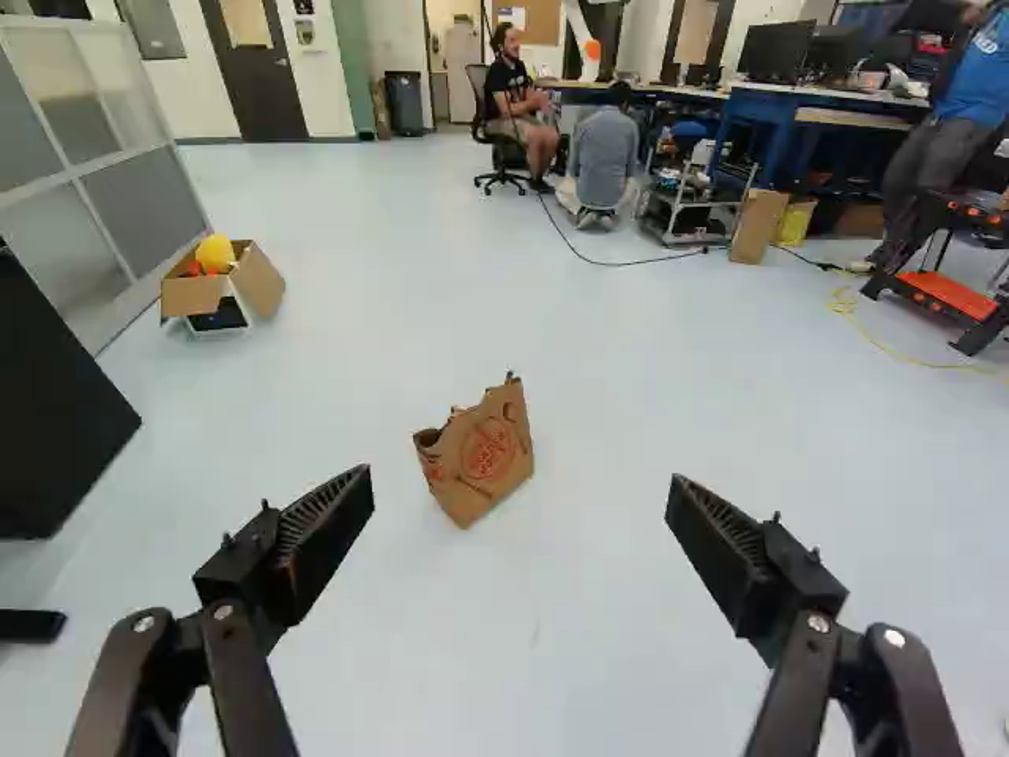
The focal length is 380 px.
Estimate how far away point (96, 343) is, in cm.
162.9
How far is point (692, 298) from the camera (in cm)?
213.0
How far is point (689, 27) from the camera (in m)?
5.555
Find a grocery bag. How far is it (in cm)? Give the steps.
Position in the image: (480, 458)
Edges: (429, 489), (529, 420)
Size in pixels = sqrt((529 - 429)^2 + (489 - 420)^2) = 121 px
True size: about 34.5 cm
Depth = focal length * true size / size in pixels = 380 * 34.5 / 121 = 108.3 cm
